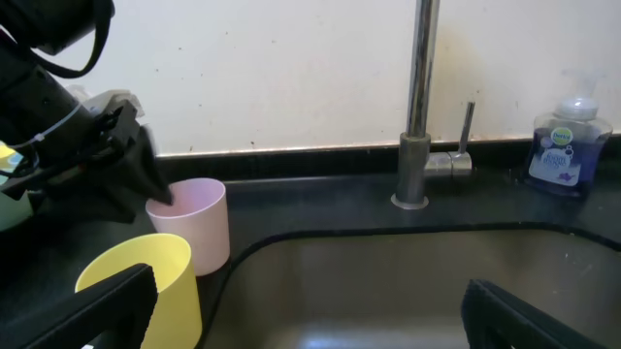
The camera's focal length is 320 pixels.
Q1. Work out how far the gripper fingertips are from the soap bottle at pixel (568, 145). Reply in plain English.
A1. That's about 15.5 in.

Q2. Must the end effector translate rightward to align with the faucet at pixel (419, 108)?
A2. Yes.

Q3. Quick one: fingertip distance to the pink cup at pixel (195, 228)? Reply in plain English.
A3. About 9.2 in from the pink cup at pixel (195, 228).

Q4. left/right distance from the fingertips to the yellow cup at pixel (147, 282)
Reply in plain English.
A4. 1.9 in to the left, roughly.

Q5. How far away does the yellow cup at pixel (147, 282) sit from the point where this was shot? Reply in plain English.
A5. 3.6 in.

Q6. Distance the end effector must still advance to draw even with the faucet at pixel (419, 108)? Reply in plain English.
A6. It's 11.2 in.

